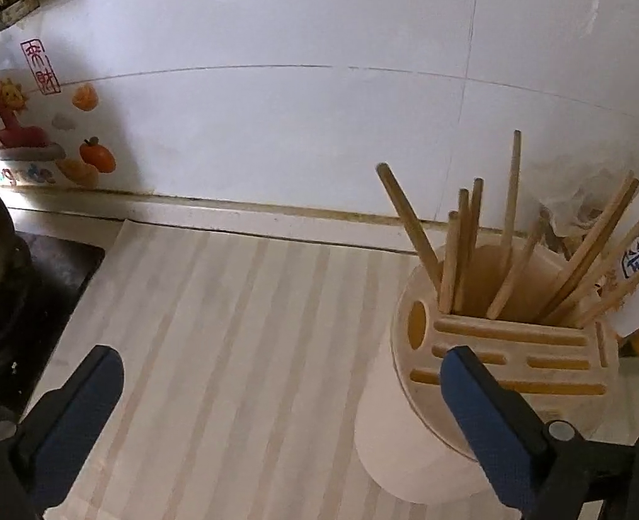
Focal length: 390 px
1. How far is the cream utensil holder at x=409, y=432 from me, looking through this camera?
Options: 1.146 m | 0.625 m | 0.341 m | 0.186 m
0.186 m
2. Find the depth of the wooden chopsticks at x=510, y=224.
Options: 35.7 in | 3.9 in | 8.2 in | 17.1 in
8.2 in
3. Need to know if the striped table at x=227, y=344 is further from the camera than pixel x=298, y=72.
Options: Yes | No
Yes
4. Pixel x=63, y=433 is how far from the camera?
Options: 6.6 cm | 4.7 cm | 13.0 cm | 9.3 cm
6.6 cm
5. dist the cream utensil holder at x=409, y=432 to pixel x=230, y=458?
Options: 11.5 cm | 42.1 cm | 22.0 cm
22.0 cm
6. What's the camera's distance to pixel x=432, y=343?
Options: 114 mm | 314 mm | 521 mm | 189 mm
189 mm
